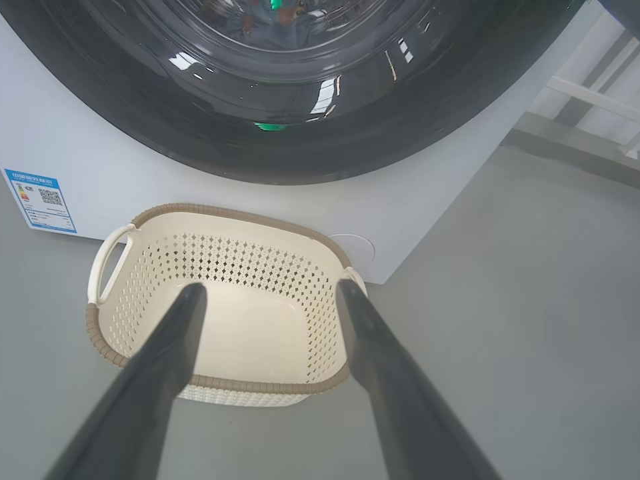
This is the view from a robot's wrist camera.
Estimate how far from the lens the white washing machine near (20,133) is. Answer in cm. No need to be exact.

31 cm

how far between the spot at pixel (482,405) and the basket near (227,213)
Answer in cm. No need to be exact.

45 cm

What is the distance between the camera and the spot at pixel (3,297), in cm? No need to be exact.

37 cm

Tell me how far into the scene the pale railing near (599,100) sits, measured from the camera. Answer in cm. No need to be exact.

121 cm

Say the depth of the spot at pixel (122,37). Answer in cm. No need to be exact.

24 cm

What's the depth of the spot at pixel (325,319) in this frame, in cm? No need to be exact.

44 cm

Measure how far the spot at pixel (21,137) and the blue label near (40,199) are from each other. Answer in cm. No need to be exact.

10 cm

